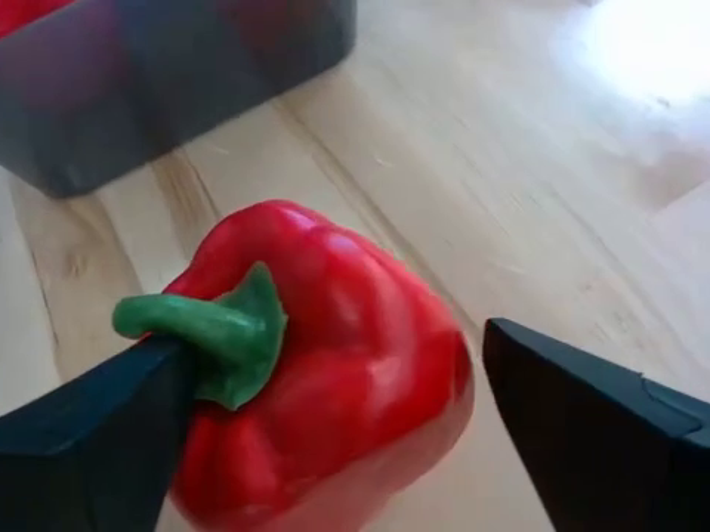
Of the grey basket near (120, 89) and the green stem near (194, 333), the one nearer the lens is the green stem.
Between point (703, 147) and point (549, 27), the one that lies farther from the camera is point (549, 27).
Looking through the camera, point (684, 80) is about 20.5 cm away.
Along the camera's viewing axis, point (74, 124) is 18.1 cm out.
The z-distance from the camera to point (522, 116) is 20.4 cm.
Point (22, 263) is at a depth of 19.3 cm.
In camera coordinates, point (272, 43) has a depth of 19.9 cm.
